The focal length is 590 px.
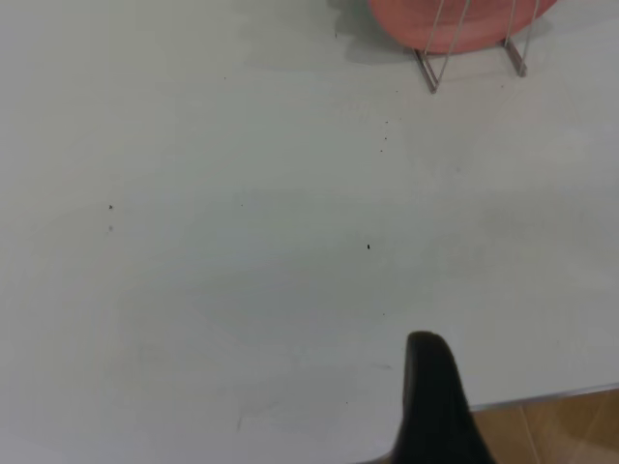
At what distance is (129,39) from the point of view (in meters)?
0.576

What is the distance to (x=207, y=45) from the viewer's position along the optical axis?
571mm

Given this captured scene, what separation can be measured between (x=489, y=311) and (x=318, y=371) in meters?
0.134

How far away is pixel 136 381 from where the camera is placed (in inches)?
16.57

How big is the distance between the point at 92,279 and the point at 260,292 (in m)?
0.131

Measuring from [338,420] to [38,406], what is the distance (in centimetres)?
20.8

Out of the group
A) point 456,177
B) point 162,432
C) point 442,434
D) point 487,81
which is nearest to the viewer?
point 442,434

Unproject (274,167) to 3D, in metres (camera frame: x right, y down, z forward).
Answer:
(-0.036, -0.061, 0.504)

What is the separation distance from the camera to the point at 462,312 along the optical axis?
0.440m

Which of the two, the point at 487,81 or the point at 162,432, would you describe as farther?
the point at 487,81

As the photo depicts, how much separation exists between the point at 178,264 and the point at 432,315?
19.9 cm

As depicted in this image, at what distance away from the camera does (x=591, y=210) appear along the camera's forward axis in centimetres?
47.9

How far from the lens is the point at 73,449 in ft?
1.313

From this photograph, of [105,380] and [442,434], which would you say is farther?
[105,380]

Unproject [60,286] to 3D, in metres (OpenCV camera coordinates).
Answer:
(-0.196, 0.037, 0.457)

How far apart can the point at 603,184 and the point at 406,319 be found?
0.672 feet

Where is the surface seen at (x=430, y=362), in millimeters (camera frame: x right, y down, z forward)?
(21, 23, 108)

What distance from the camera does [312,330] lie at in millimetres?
435

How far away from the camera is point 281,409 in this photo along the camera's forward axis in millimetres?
409

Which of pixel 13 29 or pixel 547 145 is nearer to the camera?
pixel 547 145

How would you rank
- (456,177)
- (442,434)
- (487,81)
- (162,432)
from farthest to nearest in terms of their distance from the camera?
1. (487,81)
2. (456,177)
3. (162,432)
4. (442,434)

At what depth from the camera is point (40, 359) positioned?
0.431 metres

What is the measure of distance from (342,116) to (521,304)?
0.222 meters
